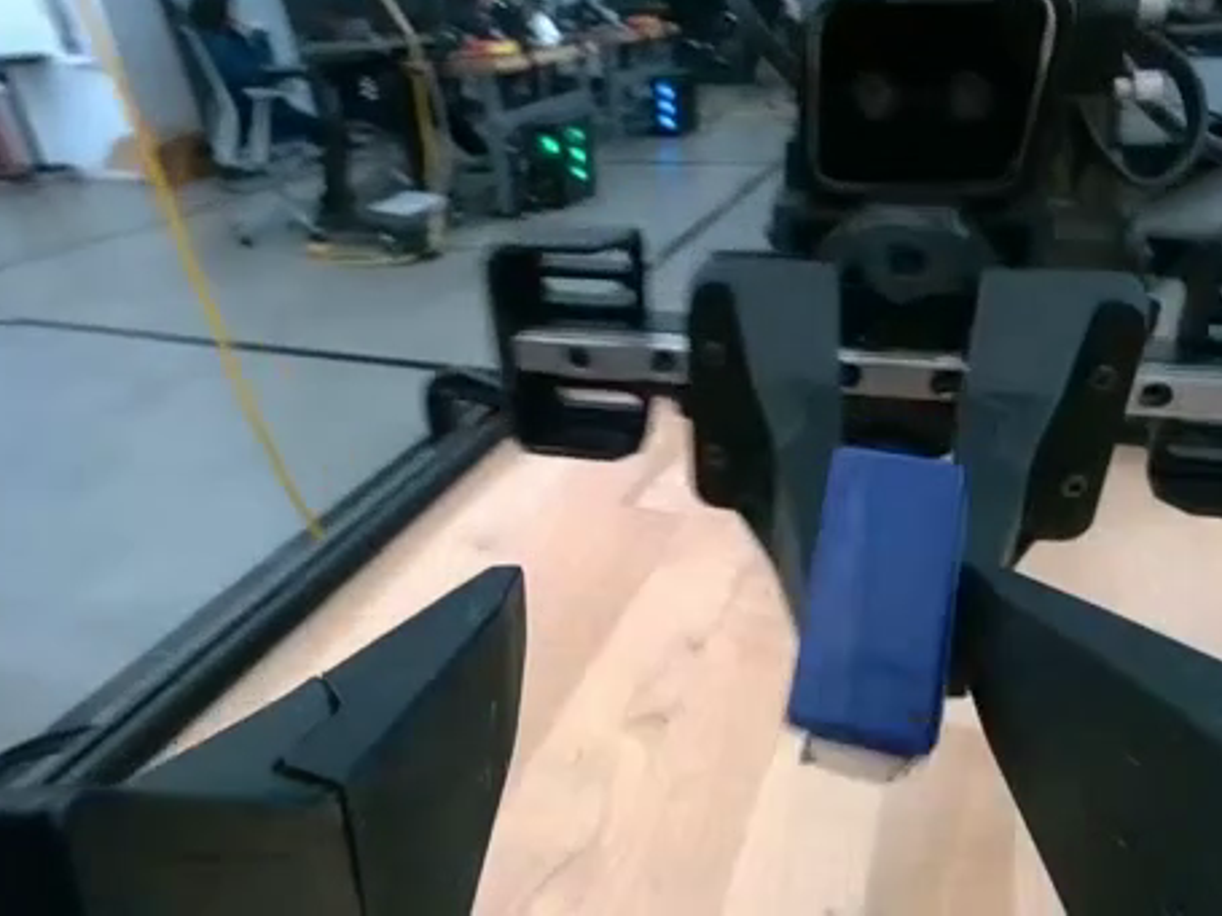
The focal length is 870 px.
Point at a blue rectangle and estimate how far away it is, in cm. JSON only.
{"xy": [876, 608], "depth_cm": 9.9}
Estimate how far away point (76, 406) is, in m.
2.81
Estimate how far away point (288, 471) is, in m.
2.35
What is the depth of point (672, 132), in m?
5.66
